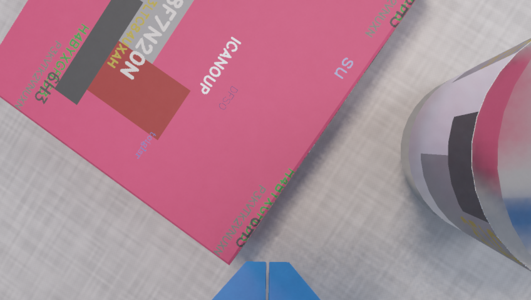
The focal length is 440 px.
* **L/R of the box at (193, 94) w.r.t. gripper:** Left.
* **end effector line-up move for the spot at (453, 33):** Right: 68 millimetres, up: 68 millimetres.
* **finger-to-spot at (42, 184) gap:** 106 millimetres.
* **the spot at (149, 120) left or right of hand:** Left.
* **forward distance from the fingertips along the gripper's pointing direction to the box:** 21 millimetres.
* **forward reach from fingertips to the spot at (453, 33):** 53 millimetres.
